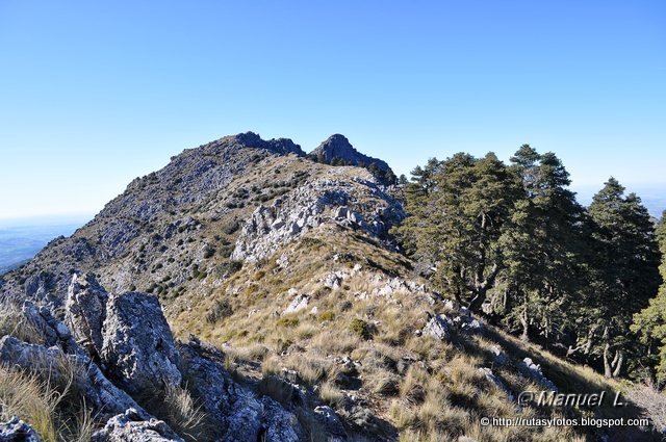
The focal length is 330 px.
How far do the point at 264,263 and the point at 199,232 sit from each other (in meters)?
35.0

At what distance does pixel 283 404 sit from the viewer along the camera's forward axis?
652cm

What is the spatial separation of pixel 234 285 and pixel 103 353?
2675cm

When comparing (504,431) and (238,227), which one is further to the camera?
(238,227)

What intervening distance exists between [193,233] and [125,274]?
13986 millimetres

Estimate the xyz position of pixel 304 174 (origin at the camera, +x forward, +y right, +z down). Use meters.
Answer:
(71.56, -6.12, -10.02)

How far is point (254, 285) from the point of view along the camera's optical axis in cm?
2805

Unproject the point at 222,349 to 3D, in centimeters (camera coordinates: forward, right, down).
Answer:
(876, -290, 338)

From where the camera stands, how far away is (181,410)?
441 cm

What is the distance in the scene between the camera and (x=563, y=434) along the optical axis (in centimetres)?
826

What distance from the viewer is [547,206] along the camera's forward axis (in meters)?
20.9

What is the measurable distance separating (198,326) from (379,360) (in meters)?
18.6

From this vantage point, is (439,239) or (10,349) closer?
(10,349)

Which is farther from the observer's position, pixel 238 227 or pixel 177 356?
pixel 238 227

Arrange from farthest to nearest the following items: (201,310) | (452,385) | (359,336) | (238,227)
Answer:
1. (238,227)
2. (201,310)
3. (359,336)
4. (452,385)

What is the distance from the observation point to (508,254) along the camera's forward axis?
19.4 m

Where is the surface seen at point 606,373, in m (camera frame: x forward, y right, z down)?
(24.81, 20.26, 11.35)

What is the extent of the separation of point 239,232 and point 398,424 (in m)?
54.2

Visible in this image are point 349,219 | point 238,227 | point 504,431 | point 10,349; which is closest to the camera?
point 10,349

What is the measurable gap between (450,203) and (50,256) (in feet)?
299

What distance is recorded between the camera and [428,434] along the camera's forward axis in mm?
7062

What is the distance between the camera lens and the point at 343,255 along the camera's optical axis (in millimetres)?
25641

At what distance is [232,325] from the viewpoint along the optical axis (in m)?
20.1
